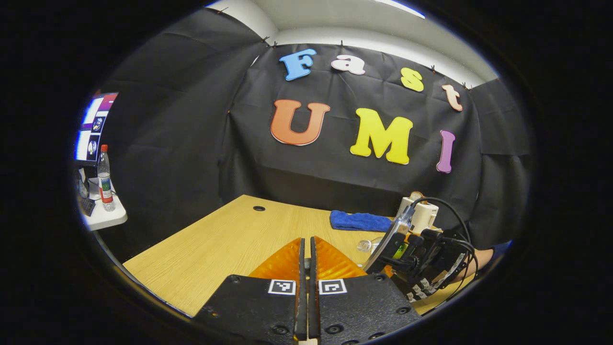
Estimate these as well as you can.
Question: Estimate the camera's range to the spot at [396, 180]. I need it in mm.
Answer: 717 millimetres

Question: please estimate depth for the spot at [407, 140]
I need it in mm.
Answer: 708 millimetres

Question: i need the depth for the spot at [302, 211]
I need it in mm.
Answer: 696 millimetres

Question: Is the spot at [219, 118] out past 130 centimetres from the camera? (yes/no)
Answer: No

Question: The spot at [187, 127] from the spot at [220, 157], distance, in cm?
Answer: 29.4 centimetres

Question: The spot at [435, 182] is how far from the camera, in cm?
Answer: 66.5 centimetres

